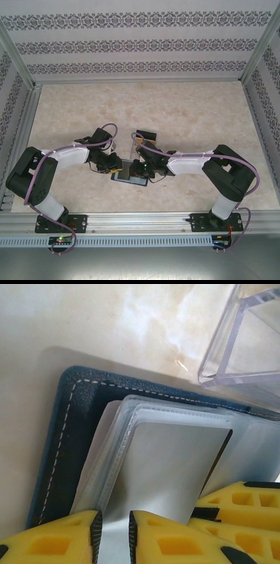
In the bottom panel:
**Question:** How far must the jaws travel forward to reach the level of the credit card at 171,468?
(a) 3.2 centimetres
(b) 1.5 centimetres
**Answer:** (b)

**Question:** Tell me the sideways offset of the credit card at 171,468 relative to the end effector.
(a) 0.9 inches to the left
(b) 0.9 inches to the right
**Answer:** (b)

